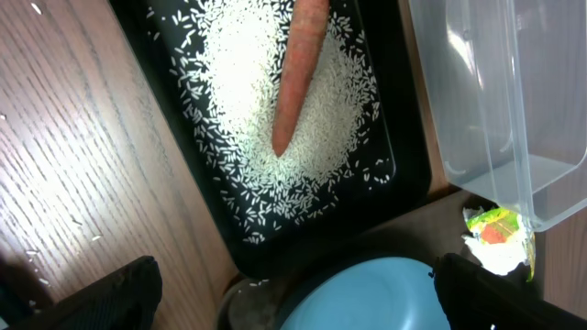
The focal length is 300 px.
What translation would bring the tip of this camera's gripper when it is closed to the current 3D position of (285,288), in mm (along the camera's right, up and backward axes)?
(-9, -89, -203)

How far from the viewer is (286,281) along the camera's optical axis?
0.973 ft

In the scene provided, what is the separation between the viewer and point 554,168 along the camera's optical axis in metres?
0.297

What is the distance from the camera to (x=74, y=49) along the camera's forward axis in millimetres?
201

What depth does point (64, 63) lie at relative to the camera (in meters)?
0.201

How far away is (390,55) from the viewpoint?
25.0 cm

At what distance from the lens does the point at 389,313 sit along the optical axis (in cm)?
34.4

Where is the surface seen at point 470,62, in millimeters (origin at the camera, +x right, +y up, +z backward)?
(136, 80, -229)

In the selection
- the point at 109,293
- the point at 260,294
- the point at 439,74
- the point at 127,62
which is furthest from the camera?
the point at 260,294

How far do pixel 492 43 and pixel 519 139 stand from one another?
0.072 metres

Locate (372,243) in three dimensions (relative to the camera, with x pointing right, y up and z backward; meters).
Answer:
(0.082, -0.083, -0.316)

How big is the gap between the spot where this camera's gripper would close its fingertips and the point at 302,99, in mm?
167

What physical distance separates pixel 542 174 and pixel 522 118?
12.9 cm

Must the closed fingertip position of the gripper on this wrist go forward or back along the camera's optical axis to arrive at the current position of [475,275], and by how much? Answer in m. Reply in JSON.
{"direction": "back", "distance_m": 0.020}

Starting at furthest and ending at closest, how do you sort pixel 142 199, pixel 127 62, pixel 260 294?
pixel 260 294, pixel 142 199, pixel 127 62

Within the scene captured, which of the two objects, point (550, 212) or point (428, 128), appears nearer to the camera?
point (550, 212)

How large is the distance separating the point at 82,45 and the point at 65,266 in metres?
0.169

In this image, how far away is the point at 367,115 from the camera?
27.6 cm

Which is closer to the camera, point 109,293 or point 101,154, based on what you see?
point 109,293

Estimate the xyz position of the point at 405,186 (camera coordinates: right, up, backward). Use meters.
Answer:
(0.109, -0.021, -0.294)

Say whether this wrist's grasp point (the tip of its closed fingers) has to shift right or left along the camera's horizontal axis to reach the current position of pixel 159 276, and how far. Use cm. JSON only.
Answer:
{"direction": "left", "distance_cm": 4.3}

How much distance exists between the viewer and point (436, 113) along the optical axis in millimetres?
293

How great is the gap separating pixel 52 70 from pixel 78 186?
84 mm

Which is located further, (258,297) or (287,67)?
(258,297)

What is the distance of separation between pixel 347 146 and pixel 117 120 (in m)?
0.189

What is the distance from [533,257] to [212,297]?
0.381 metres

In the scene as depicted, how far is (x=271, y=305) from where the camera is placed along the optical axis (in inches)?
11.73
